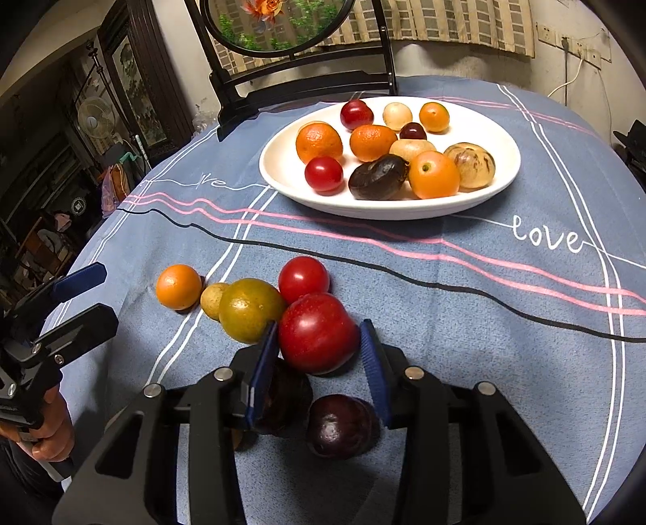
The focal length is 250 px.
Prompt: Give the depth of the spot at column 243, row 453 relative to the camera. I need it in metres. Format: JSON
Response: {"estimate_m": 0.100}

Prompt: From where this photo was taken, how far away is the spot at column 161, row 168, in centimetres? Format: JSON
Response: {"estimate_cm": 39.9}

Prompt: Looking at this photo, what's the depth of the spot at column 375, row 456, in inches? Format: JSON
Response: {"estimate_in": 3.4}

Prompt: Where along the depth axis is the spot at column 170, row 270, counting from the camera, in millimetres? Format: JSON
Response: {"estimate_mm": 163}

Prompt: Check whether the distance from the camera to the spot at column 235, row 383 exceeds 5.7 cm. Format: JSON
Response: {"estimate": true}

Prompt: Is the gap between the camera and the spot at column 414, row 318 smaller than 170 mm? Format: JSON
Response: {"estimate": true}

